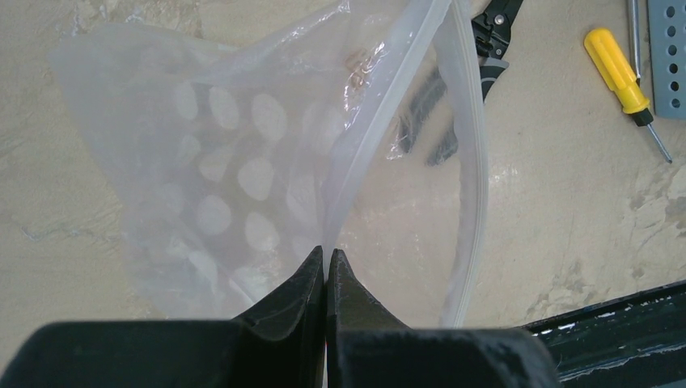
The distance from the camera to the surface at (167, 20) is 26.6 centimetres.
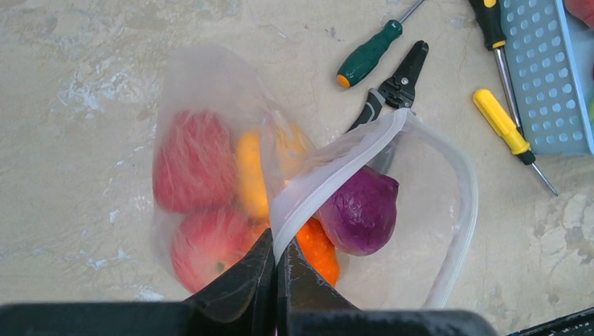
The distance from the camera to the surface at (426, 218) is 37.4 centimetres.
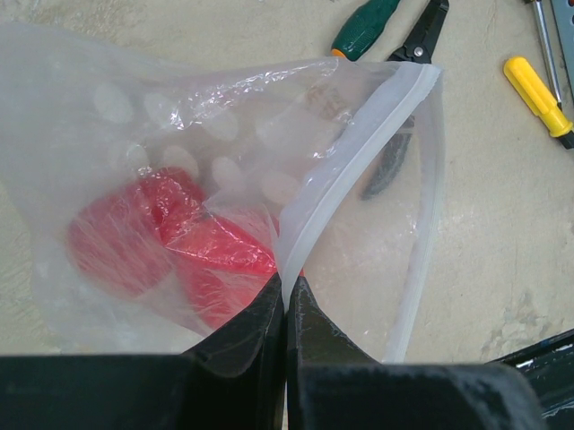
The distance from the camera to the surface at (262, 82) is 31.3 centimetres.
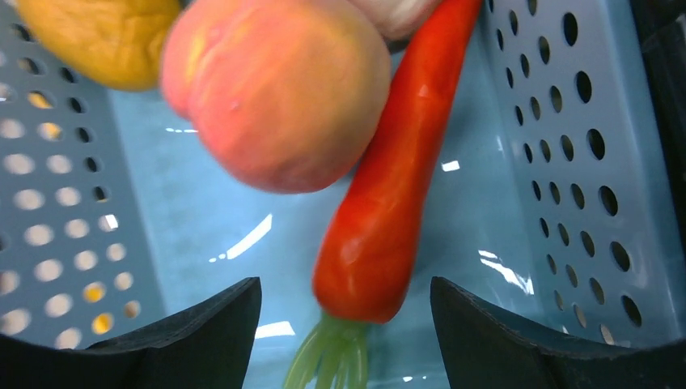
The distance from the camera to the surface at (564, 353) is 5.9 centimetres.
